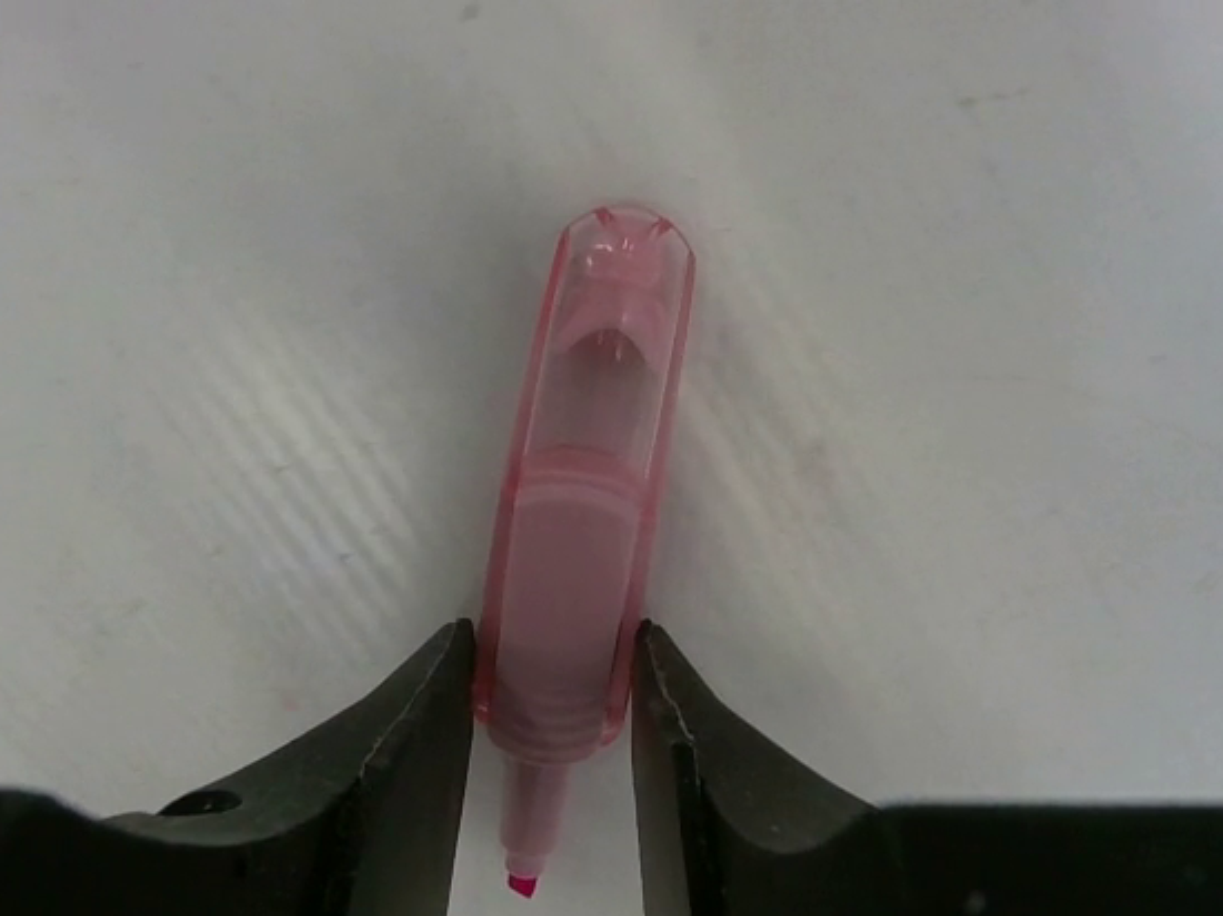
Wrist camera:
longest side of the pink highlighter (centimeters) = 12.4
the pink highlighter_width (centimeters) = 2.7
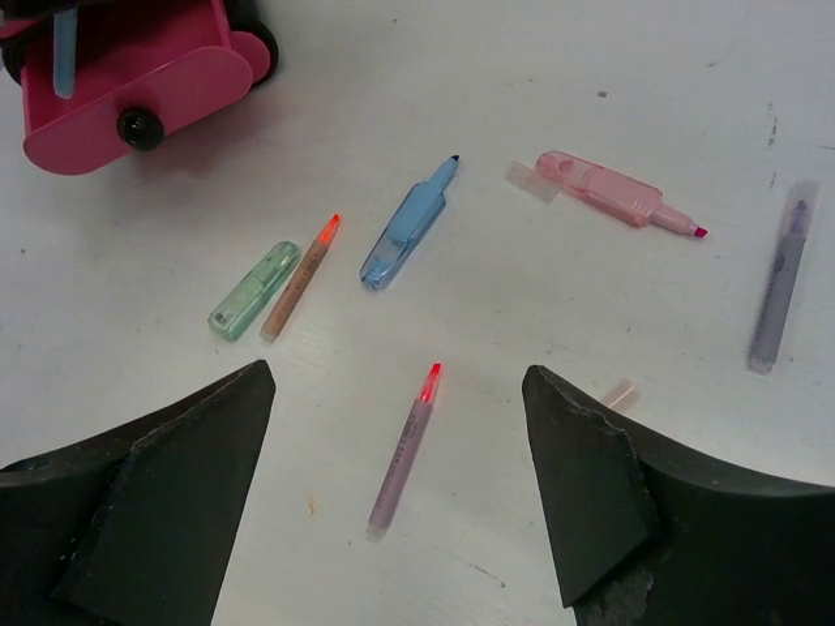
longest side of the blue highlighter at <405, 232> (centimeters) = 11.7
